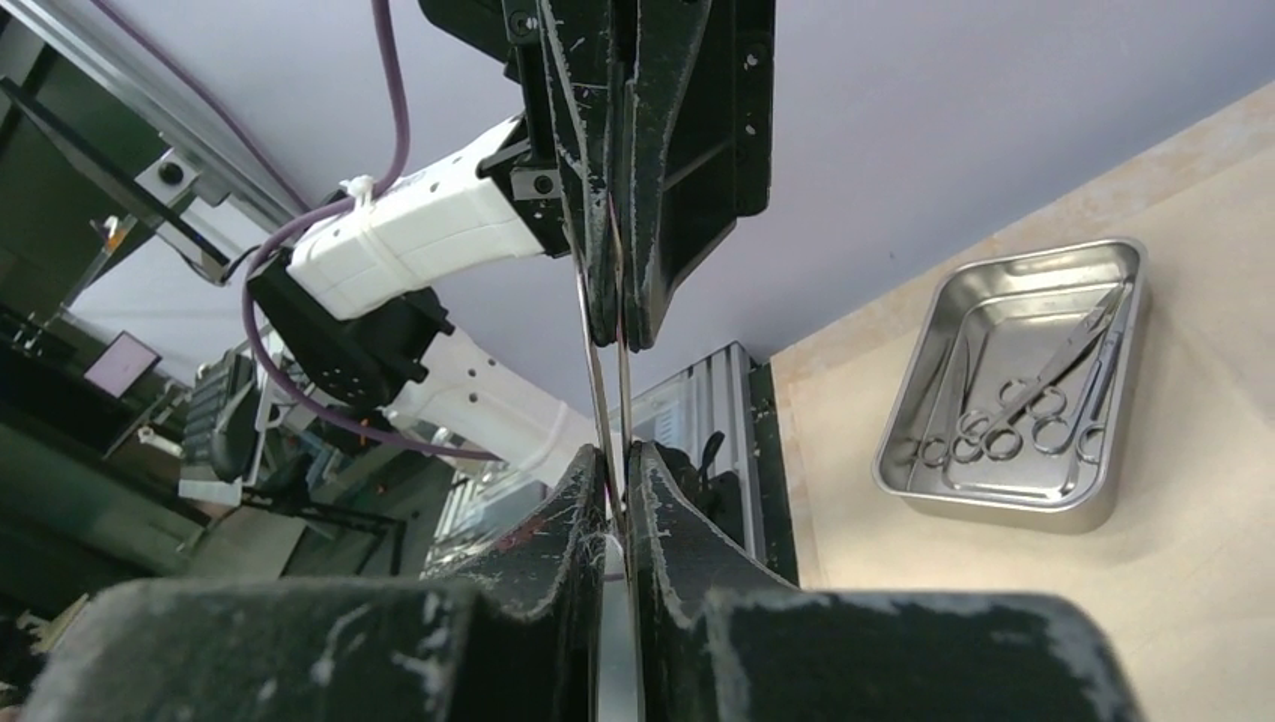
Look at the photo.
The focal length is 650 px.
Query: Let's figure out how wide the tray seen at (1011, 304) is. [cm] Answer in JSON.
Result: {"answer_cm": 16}
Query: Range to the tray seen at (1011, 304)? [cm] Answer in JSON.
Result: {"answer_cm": 58}
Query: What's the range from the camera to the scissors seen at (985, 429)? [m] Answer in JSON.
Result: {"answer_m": 0.51}
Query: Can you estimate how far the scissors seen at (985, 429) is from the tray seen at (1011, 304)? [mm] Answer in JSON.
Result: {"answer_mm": 134}
